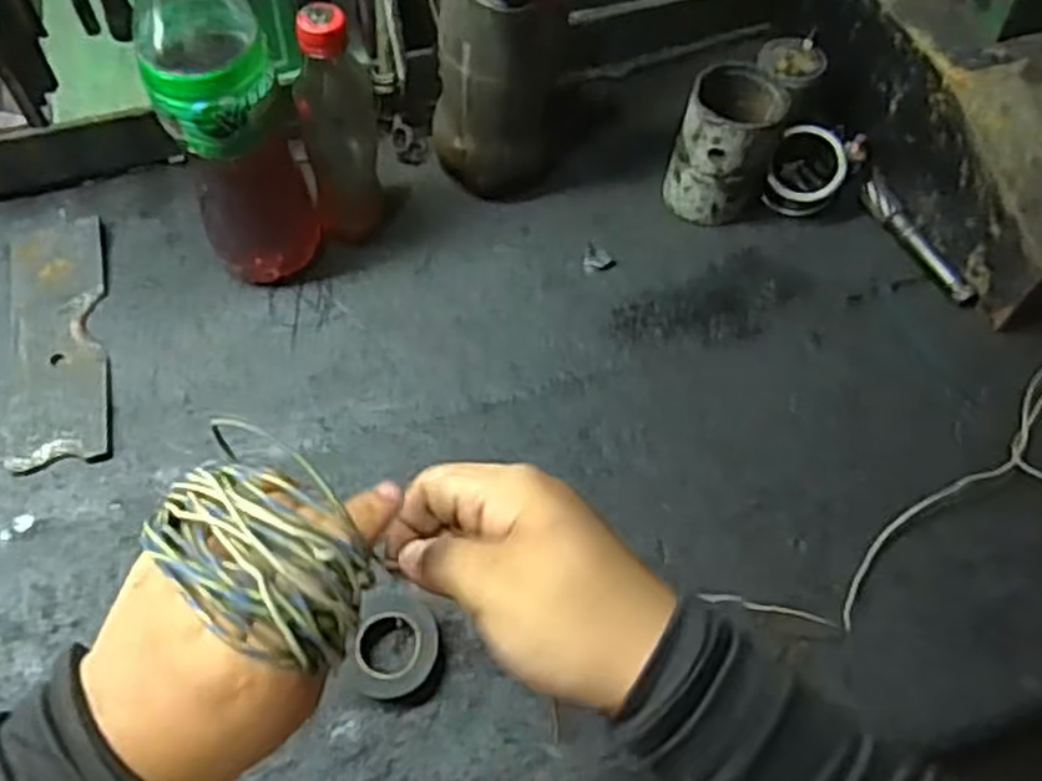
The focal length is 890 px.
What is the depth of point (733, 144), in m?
0.645
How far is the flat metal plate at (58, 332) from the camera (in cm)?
65.3
